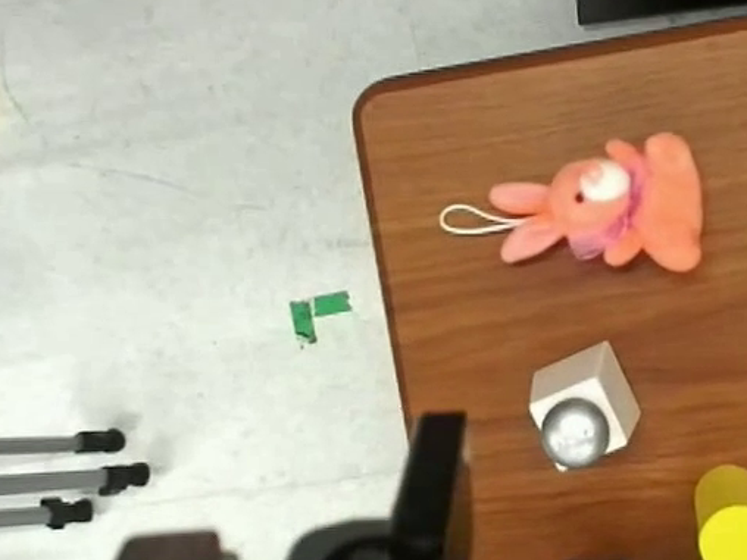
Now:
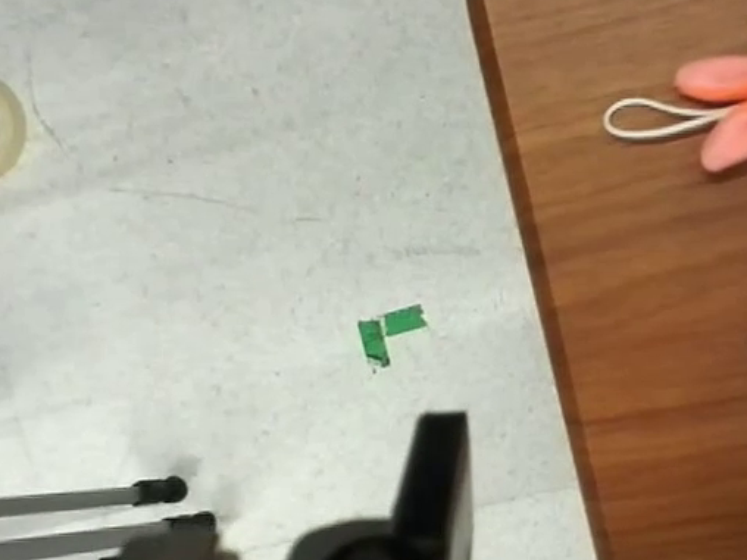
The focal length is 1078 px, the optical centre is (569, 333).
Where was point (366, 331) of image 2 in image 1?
[297, 311]
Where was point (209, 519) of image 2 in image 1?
[144, 470]
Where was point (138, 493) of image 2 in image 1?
[80, 442]
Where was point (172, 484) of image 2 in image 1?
[112, 436]
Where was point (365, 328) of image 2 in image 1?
[296, 308]
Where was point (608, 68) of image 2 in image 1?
[445, 181]
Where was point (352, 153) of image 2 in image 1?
[294, 151]
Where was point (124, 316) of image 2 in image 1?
[77, 281]
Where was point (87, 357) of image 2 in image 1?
[40, 316]
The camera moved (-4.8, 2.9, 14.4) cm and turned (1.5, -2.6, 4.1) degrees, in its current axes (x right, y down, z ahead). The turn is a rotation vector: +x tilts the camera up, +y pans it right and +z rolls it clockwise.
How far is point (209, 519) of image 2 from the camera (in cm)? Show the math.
Match in image 1: (144, 470)
Lens distortion: small
Without the rotation = (144, 470) rotated by (-1.5, 2.6, -4.1) degrees = (210, 524)
Disparity in y = 524 - 519 = 5 px, too small to triangulate
Depth ≈ 118.6 cm
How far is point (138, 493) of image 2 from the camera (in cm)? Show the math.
Match in image 1: (80, 442)
Lens distortion: small
Without the rotation = (80, 442) rotated by (-1.5, 2.6, -4.1) degrees = (146, 501)
Disparity in x = 146 - 138 = 8 px, too small to triangulate
Depth ≈ 114.4 cm
